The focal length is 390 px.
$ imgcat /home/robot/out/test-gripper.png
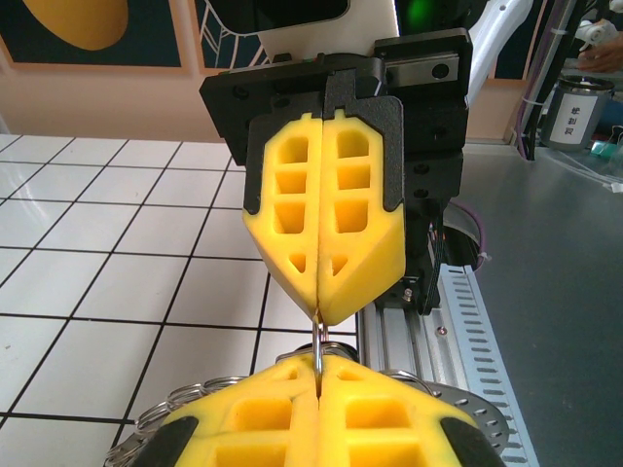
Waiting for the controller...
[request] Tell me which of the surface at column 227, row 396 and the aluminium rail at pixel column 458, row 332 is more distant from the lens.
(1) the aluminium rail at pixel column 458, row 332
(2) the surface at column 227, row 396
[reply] (1) the aluminium rail at pixel column 458, row 332
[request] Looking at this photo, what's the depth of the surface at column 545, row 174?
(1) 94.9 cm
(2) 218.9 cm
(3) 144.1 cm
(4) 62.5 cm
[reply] (4) 62.5 cm
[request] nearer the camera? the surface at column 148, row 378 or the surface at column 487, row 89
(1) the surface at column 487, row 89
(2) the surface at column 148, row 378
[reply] (2) the surface at column 148, row 378
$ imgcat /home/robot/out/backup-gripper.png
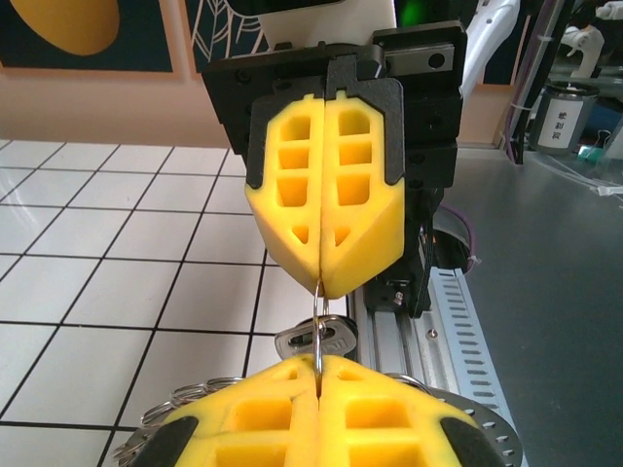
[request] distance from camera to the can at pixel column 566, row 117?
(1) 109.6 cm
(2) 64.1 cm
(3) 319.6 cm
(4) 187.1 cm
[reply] (2) 64.1 cm
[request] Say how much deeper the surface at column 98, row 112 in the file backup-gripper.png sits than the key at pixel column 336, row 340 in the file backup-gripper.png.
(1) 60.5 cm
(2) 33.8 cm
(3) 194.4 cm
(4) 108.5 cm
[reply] (1) 60.5 cm
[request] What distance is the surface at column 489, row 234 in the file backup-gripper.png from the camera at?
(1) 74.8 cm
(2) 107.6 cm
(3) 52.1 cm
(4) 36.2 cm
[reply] (3) 52.1 cm
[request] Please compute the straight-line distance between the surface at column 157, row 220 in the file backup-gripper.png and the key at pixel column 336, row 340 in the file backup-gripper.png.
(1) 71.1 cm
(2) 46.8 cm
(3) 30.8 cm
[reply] (2) 46.8 cm
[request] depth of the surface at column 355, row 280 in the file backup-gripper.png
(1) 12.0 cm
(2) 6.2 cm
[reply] (1) 12.0 cm
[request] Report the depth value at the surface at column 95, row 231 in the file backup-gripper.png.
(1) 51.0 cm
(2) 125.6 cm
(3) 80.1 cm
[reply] (1) 51.0 cm
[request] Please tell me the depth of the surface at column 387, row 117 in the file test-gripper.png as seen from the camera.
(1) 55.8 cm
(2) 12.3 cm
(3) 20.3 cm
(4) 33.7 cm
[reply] (2) 12.3 cm
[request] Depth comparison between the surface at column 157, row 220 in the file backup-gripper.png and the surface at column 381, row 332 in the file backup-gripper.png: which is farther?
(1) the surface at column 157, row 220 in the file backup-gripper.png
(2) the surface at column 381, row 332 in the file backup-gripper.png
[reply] (1) the surface at column 157, row 220 in the file backup-gripper.png
